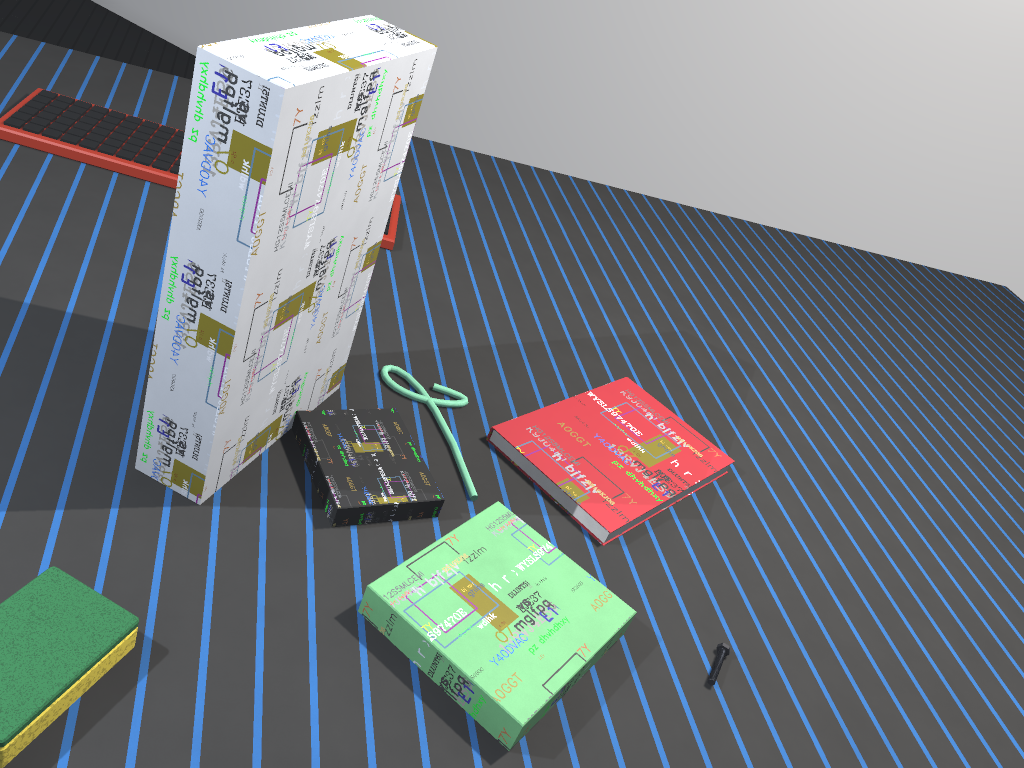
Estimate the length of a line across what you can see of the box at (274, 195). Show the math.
Real span ≈ 33.7 cm
Opposite edges: (187, 497), (324, 23)
Apparent span = √((324 − 187)² + (497 − 23)²) = 493 px
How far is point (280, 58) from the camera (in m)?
0.526
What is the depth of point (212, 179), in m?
0.533
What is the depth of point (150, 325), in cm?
80.4
